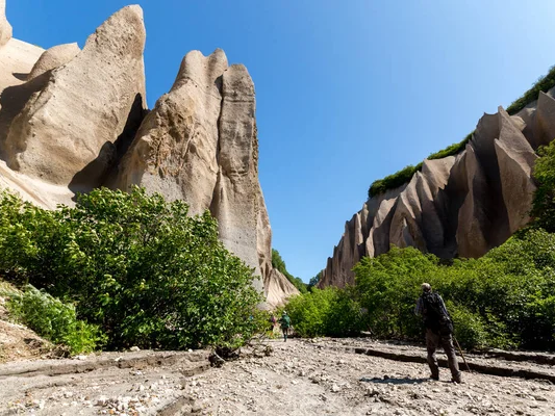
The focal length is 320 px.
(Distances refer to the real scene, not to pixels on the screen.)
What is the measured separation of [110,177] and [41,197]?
15.5 ft

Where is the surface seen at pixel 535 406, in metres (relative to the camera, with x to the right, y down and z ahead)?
(3.07, 2.36, 3.80)

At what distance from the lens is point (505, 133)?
24.5 m

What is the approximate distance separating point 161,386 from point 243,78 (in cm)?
2274

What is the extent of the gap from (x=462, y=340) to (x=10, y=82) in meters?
27.8

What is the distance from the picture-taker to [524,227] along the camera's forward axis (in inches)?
728

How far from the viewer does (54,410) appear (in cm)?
295

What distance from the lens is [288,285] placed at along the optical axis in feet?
142

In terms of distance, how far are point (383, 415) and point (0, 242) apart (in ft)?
24.7

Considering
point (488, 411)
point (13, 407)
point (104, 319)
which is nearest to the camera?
point (13, 407)

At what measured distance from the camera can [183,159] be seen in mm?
18752

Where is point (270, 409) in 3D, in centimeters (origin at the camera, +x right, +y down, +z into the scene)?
(-9, 246, 389)

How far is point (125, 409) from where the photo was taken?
3081 mm

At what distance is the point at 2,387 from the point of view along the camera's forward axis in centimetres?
334

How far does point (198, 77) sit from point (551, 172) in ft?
70.4

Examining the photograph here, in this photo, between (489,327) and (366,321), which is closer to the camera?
(489,327)

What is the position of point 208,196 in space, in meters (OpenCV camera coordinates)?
(-4.20, -0.73, 19.40)

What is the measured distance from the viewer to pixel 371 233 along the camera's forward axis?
38.6 m

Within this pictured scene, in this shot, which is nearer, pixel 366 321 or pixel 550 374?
pixel 550 374

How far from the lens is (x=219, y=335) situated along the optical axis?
7216 mm

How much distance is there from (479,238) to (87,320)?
86.9 feet

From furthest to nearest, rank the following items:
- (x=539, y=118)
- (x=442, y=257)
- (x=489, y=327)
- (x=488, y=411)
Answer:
(x=442, y=257)
(x=539, y=118)
(x=489, y=327)
(x=488, y=411)

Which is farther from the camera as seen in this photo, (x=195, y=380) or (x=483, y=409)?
(x=195, y=380)
